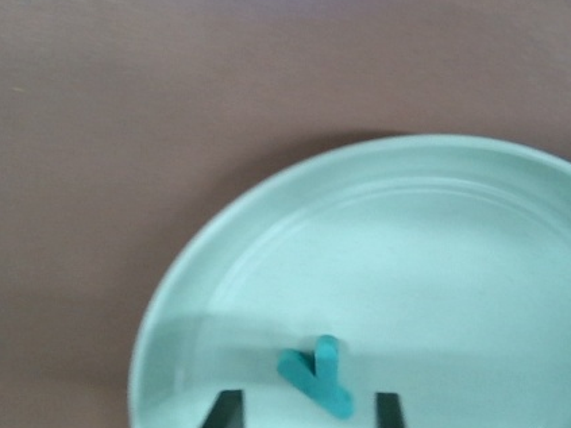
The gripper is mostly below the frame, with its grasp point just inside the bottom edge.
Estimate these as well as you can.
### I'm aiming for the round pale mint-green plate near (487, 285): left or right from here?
right

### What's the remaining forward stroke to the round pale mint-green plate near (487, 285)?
2.9 centimetres

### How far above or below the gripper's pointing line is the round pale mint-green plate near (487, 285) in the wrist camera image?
up by 3.8 centimetres

